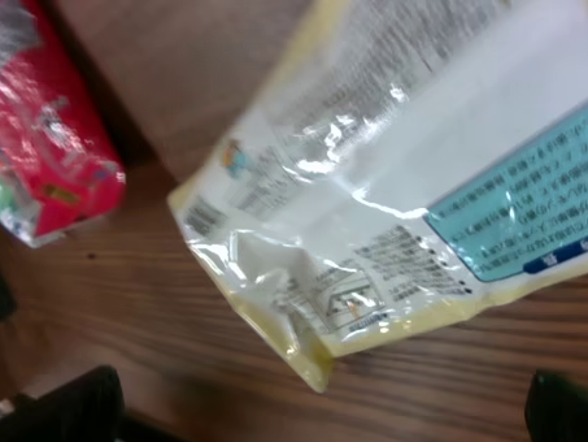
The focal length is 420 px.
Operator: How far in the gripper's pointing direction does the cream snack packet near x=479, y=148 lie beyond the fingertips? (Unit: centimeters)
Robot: 4.8
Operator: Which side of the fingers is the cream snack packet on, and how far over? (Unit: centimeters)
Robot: 4.4 right
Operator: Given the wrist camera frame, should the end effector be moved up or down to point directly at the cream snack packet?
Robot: up
